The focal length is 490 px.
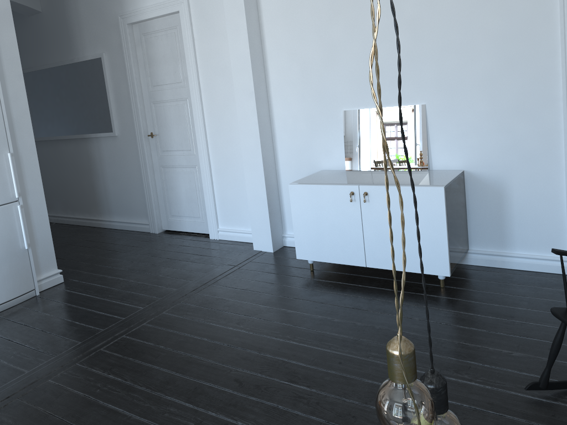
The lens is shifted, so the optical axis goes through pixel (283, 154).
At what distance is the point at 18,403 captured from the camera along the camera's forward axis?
8.38 feet

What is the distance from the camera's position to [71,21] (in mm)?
5812

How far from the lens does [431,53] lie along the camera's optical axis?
3603 millimetres

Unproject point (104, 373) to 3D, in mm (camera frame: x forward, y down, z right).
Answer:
(2744, 1236, -1008)

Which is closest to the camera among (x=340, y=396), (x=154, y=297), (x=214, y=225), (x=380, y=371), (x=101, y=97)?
(x=340, y=396)

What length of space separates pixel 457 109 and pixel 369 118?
684mm

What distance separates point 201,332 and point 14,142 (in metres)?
2.27

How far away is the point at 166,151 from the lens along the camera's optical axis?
17.7ft

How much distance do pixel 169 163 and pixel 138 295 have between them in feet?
6.09

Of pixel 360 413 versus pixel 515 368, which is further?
pixel 515 368

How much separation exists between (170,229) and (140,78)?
1.73 m

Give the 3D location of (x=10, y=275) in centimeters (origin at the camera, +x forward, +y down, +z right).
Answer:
(386, 96, -216)

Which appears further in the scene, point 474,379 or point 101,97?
point 101,97

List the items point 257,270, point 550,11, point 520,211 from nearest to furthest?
point 550,11
point 520,211
point 257,270

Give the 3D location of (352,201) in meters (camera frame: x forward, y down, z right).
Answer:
(3.54, 0.34, 0.50)

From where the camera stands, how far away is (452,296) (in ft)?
10.5

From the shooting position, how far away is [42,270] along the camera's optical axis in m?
4.18

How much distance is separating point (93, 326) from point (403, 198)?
231 cm

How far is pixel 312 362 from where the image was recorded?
2.63 metres

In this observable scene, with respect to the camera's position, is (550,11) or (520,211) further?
(520,211)

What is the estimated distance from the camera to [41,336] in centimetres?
329

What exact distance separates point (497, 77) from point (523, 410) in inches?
84.1

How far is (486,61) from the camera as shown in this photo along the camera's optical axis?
3410 mm
